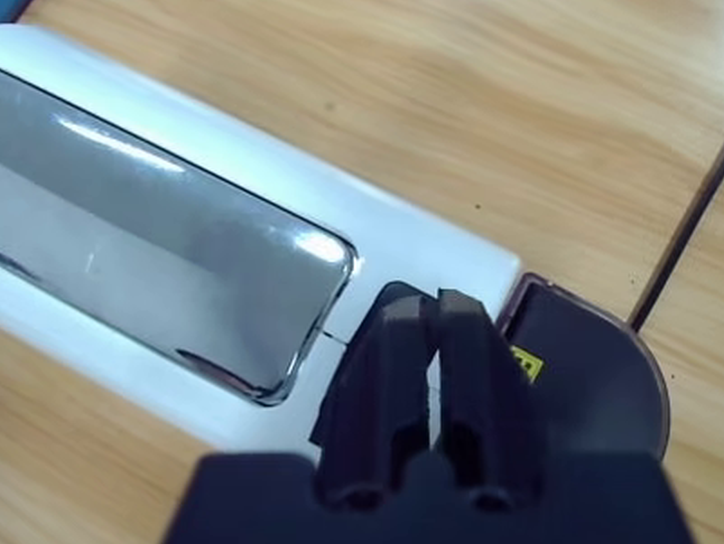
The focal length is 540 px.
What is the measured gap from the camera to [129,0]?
17.10 inches

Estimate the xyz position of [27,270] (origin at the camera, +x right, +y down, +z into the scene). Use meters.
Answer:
(-0.092, 0.000, 0.160)

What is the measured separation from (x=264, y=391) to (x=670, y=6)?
15.46 inches

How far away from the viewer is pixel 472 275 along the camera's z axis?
144 millimetres

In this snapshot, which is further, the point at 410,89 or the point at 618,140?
the point at 410,89

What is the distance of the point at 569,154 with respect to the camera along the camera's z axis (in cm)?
35.9

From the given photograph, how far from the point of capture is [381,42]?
39.6 cm

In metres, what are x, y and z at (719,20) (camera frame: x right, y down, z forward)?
(0.245, -0.173, 0.359)

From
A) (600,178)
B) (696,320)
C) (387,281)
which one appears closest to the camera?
(387,281)

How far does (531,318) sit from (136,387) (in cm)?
12.6

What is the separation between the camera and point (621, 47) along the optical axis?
367mm

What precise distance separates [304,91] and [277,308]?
290 mm

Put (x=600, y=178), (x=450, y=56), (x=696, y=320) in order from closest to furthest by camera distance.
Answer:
(x=696, y=320) → (x=600, y=178) → (x=450, y=56)

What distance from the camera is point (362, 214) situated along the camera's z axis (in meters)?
0.15

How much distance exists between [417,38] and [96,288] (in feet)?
1.02

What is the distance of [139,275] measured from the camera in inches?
5.96

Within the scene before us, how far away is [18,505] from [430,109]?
1.274 feet

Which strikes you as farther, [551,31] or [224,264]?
[551,31]

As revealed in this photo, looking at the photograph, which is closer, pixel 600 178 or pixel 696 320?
pixel 696 320

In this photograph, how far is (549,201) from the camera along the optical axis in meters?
0.35

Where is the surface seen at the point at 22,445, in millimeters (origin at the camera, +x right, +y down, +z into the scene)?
(-230, 119, 383)

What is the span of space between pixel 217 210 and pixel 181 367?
1.71 inches

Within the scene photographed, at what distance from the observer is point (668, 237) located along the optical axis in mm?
337
